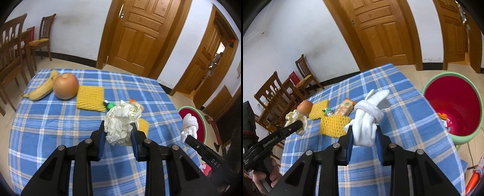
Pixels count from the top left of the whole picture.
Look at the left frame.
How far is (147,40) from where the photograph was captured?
1.165 metres

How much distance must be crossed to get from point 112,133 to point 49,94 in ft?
0.768

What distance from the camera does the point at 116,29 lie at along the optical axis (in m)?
1.143

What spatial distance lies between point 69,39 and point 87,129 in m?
1.579

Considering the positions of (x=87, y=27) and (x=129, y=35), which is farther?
(x=129, y=35)

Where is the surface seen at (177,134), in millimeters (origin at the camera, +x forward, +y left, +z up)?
(244, -189, -112)

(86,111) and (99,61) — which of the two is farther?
(99,61)

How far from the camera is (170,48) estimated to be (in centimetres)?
97.0

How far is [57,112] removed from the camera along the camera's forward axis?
18.8 centimetres

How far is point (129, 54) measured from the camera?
1.397m

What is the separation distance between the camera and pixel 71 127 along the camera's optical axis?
179mm

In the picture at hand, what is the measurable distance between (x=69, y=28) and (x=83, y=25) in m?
0.253

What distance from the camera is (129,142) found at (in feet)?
0.345

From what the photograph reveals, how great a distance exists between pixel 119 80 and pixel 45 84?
0.865 feet

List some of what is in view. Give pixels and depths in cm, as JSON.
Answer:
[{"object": "checked table", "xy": [45, 120], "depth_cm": 16.3}]

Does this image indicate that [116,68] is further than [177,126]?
Yes

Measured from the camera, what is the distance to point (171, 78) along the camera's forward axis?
1280 millimetres

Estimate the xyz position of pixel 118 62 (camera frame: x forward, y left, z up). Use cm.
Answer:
(152.1, 1.1, 65.4)
